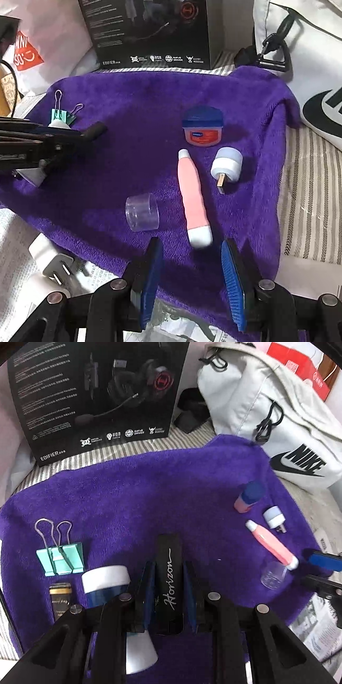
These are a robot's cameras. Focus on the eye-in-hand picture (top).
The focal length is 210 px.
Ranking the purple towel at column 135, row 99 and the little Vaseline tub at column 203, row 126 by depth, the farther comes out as the purple towel.
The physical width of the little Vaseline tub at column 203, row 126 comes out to 3.5 cm.
